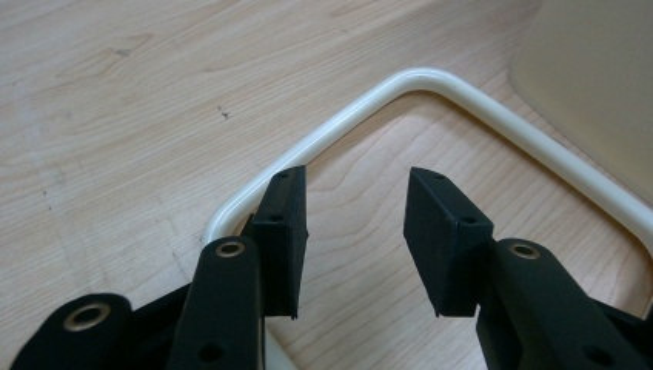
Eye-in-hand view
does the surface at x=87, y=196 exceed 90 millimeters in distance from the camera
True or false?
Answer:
True
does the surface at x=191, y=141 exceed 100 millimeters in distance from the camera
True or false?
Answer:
True
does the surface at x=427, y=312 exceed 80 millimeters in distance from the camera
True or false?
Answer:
True
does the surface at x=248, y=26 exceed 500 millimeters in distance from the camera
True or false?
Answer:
False
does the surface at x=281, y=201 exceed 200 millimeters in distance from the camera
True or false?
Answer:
False
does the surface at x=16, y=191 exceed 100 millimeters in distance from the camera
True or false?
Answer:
True
